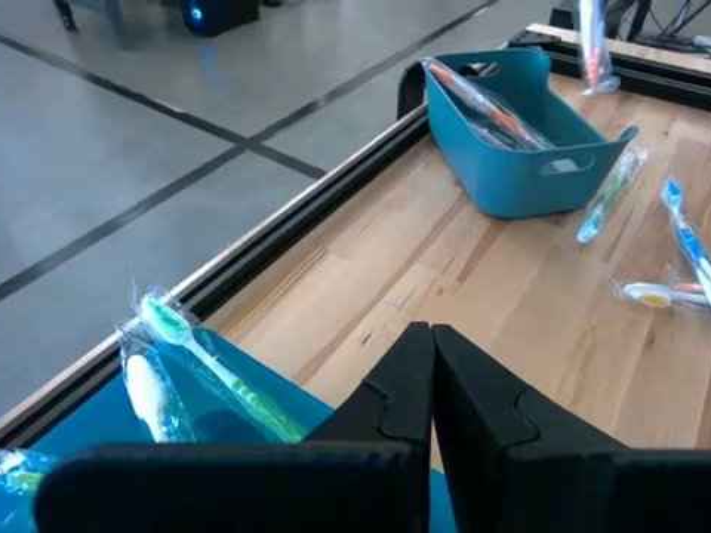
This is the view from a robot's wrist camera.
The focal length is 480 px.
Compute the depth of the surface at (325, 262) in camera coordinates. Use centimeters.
39.7 cm

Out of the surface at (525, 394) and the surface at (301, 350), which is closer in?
the surface at (525, 394)

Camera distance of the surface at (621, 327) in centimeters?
33.7 cm

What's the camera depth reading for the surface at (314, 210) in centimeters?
43.1 cm

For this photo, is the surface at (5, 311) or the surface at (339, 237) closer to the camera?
the surface at (339, 237)

